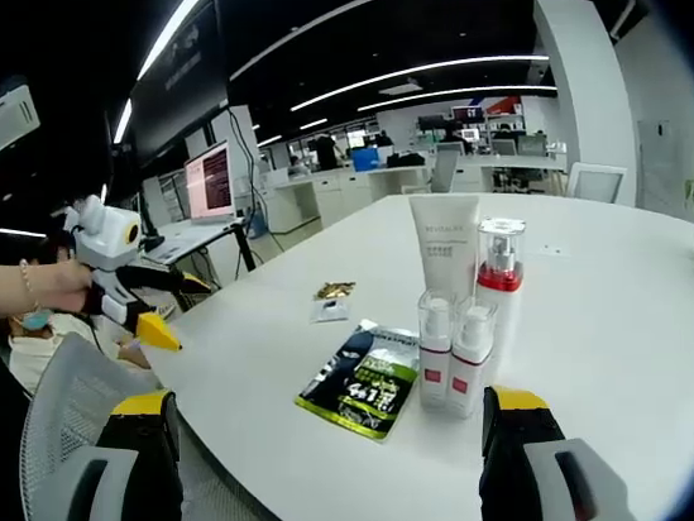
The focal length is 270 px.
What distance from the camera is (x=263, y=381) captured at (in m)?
0.309

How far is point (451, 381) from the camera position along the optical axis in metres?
0.195

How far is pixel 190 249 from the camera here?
1.952ft

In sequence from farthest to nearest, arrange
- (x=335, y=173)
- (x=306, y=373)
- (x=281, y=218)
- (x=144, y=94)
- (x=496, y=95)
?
(x=496, y=95) > (x=281, y=218) > (x=335, y=173) > (x=144, y=94) > (x=306, y=373)

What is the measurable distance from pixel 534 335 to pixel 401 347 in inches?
7.11

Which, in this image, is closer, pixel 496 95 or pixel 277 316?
pixel 277 316

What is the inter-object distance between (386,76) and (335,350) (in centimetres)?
536.4

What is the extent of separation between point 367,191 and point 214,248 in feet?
5.357

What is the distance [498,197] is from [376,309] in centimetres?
79.0

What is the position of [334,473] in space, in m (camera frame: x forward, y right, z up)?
(0.181, -0.008, -0.187)

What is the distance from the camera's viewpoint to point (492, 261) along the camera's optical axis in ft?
0.639

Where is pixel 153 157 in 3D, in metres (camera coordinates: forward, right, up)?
(0.722, -0.679, 0.384)

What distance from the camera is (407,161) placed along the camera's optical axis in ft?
8.505

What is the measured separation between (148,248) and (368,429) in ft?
2.958

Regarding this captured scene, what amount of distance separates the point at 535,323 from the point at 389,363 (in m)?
0.211

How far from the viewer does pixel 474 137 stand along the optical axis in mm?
4192

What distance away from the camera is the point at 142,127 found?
68.0 cm

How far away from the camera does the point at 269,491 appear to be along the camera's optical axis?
0.542 feet

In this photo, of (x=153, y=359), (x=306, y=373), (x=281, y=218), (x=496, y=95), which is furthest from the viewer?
(x=496, y=95)

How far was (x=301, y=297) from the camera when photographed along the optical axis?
504mm

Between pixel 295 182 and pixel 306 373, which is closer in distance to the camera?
pixel 306 373

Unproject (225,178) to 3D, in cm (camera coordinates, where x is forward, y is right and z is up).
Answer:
(69.0, -34.4, 24.0)
